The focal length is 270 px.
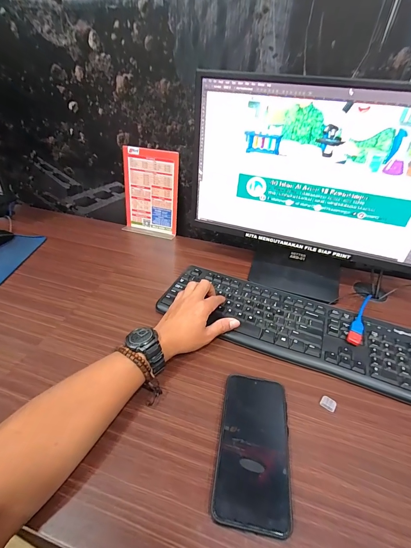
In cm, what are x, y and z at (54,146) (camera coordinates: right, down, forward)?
(-41.5, -35.0, 72.8)

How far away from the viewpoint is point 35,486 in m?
0.241

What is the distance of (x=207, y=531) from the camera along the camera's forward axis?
25.8 cm

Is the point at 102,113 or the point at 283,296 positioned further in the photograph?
the point at 102,113

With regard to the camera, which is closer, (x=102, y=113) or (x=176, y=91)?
(x=176, y=91)

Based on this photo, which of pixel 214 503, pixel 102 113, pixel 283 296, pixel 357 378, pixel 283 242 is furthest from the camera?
pixel 102 113

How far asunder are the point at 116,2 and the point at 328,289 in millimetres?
713

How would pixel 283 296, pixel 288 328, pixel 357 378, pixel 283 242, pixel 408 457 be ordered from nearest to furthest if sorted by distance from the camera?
pixel 408 457 < pixel 357 378 < pixel 288 328 < pixel 283 296 < pixel 283 242

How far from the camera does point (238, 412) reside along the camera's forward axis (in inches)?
13.31

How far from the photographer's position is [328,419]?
347 mm

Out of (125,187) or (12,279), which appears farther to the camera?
(125,187)

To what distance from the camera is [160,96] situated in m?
0.582

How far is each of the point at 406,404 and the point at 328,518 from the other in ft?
0.637

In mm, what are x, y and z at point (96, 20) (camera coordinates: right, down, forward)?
(-223, -517, 543)

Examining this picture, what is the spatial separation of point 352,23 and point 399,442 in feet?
2.076

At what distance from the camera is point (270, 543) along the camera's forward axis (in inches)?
10.04

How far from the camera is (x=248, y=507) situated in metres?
0.265

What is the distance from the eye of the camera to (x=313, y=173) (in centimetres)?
47.7

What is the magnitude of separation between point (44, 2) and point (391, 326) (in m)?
0.937

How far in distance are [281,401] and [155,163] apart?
23.11 inches

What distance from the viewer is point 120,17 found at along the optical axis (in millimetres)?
526

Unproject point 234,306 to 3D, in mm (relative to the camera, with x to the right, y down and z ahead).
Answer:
(53, 60, 486)

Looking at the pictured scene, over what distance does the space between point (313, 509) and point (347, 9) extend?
0.702m
